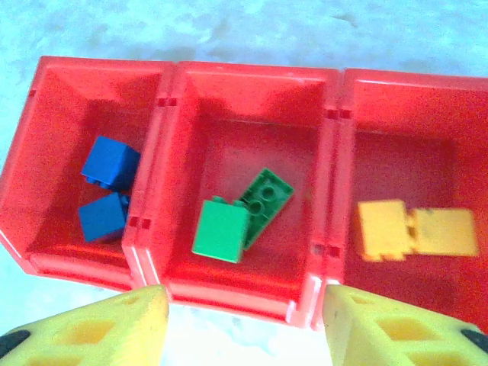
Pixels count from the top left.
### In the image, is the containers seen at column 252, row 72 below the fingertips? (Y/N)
N.

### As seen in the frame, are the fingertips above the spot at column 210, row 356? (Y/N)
Y.

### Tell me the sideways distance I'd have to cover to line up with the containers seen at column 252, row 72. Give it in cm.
right: 0.6

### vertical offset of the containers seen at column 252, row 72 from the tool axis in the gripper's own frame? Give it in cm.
up: 5.2

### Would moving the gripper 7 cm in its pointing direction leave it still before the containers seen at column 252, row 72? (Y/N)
Y.

